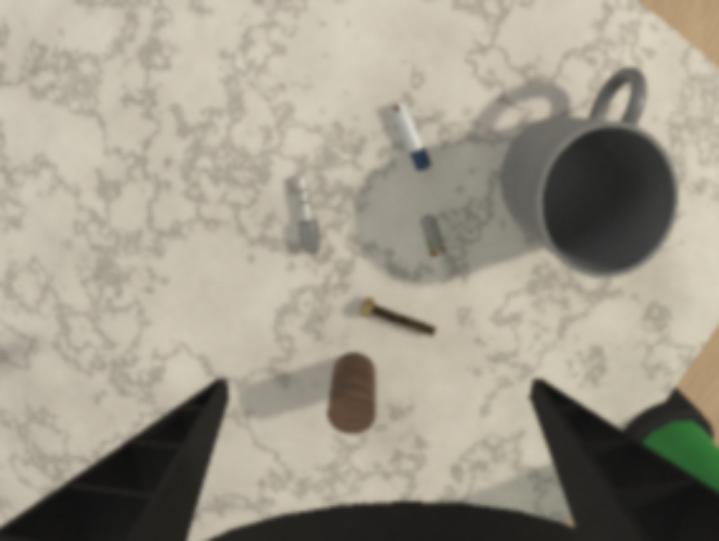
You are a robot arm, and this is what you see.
camera-to-bolt at 390,315 distance	37.9 centimeters
the cylinder at 353,393 z distance from camera	33.9 centimeters
the battery at 411,137 z-depth	34.3 centimeters
depth to the plug at 307,222	36.0 centimeters
the mug at 594,184 distance from viewpoint	35.4 centimeters
depth to the surface at 325,366	40.0 centimeters
depth reading for the surface at 119,124	35.3 centimeters
